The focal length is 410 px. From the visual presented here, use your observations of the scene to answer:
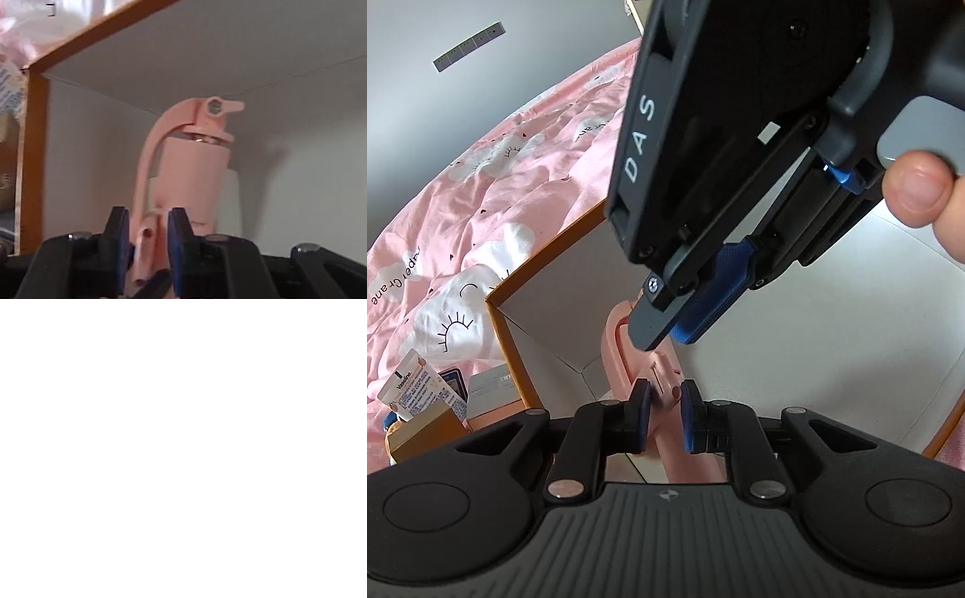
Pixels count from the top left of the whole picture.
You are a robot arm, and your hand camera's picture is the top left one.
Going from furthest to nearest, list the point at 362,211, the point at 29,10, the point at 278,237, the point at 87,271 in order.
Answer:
the point at 29,10 > the point at 278,237 > the point at 362,211 > the point at 87,271

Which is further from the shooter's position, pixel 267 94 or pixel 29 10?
pixel 29 10

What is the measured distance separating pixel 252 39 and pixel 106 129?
10.9 centimetres

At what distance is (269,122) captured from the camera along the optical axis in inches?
9.76

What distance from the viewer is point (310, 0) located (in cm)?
16.6

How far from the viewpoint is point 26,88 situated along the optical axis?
0.714ft

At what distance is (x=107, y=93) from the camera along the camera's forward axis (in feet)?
0.84

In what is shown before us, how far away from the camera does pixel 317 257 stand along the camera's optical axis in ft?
0.29

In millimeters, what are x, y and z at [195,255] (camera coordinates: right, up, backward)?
(3, -26, -101)

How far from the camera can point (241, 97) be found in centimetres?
26.3

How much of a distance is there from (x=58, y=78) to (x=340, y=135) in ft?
0.53

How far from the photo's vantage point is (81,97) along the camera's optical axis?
0.25m

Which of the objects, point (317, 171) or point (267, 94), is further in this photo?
point (267, 94)

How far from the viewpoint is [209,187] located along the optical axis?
0.590 feet

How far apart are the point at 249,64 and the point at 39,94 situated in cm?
11.7

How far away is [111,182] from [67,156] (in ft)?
0.11

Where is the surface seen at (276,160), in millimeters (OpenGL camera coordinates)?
(54, -7, -240)
